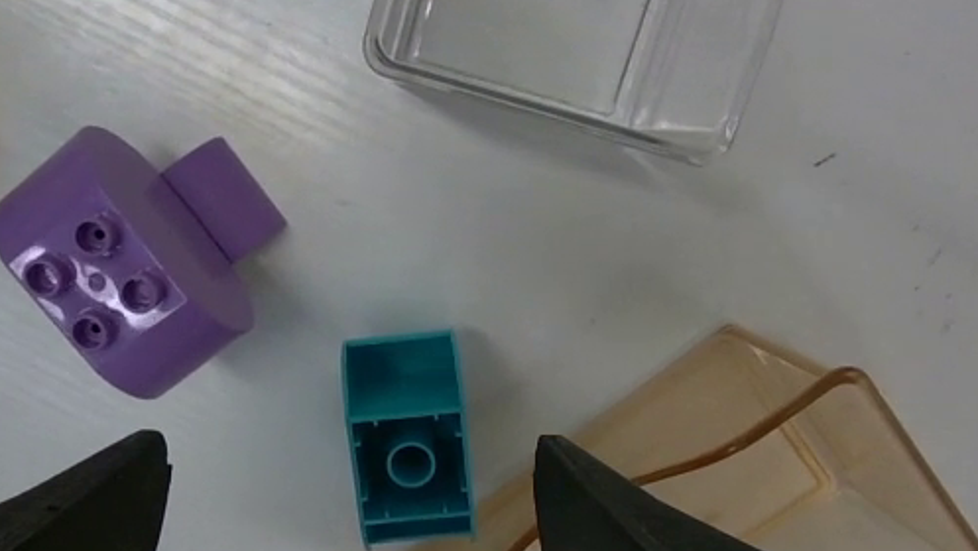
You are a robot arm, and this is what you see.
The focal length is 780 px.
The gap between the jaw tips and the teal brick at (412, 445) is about 5.8 cm.
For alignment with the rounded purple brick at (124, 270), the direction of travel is left.
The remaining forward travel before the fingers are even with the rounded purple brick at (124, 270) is 4.5 cm.
